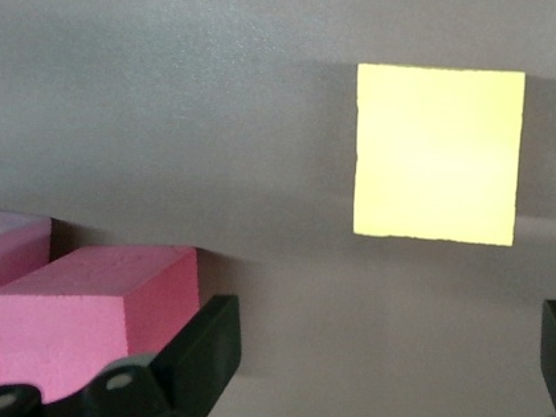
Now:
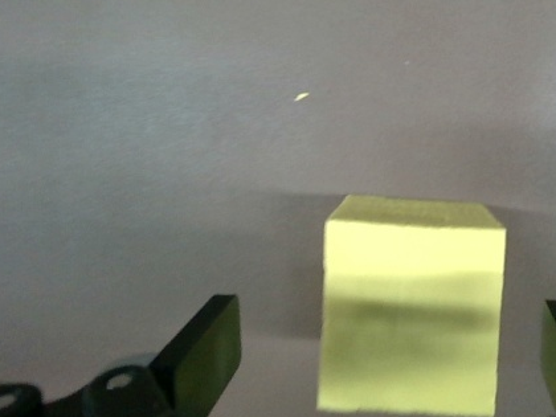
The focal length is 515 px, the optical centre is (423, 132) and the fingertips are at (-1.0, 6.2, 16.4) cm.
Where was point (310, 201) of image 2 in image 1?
[347, 69]
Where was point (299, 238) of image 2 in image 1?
[337, 104]
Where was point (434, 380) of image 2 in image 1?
[458, 214]
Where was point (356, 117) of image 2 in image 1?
out of view
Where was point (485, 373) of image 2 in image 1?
[504, 208]
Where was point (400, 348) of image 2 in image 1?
[426, 185]
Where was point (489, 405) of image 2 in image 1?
[507, 235]
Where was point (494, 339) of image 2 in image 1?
[513, 177]
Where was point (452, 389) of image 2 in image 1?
[473, 222]
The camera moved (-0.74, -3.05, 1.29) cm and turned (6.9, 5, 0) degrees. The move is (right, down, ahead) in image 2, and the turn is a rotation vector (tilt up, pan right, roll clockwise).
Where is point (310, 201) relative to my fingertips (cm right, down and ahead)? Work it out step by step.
Same point in image 1: (347, 69)
Lens distortion: small
With the camera's turn undone = (347, 69) rotated by (-6.9, -5, 0) degrees = (301, 131)
Shift in y = 131 - 201 = -70 px
Pixels from centre = 131 - 132 = -1 px
Depth = (focal length · move down - pixels from centre · move ahead) / shift = (515 · (-3.05) - (-1) · 1.29) / (-70) = (-1570.75 - (-1.29)) / (-70) = -1569.46 / (-70) = 22.4 cm
Right of the camera = (x - centre x) · depth / focal length = (310 - 423) · 22.4 / 515 = -4.9 cm
Down from the camera = (y - centre y) · depth / focal length = (201 - 132) · 22.4 / 515 = 3.0 cm
Offset = (right, down, depth) - fingertips = (-4.9, 3.0, 22.4) - (-1.0, 6.2, 16.4) = (-3.9, -3.2, 6.0) cm
Would the fingertips close on that exact spot? no
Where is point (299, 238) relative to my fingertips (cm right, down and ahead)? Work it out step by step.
Same point in image 1: (337, 104)
Lens distortion: small
With the camera's turn undone = (337, 104) rotated by (-6.9, -5, 0) degrees = (290, 166)
Shift in y = 166 - 238 = -72 px
Pixels from centre = 166 - 132 = 34 px
Depth = (focal length · move down - pixels from centre · move ahead) / shift = (515 · (-3.05) - 34 · 1.29) / (-72) = (-1570.75 - 43.86) / (-72) = -1614.61 / (-72) = 22.4 cm
Right of the camera = (x - centre x) · depth / focal length = (299 - 423) · 22.4 / 515 = -5.4 cm
Down from the camera = (y - centre y) · depth / focal length = (238 - 132) · 22.4 / 515 = 4.6 cm
Offset = (right, down, depth) - fingertips = (-5.4, 4.6, 22.4) - (-1.0, 6.2, 16.4) = (-4.4, -1.6, 6.0) cm
Would the fingertips close on that exact spot? no
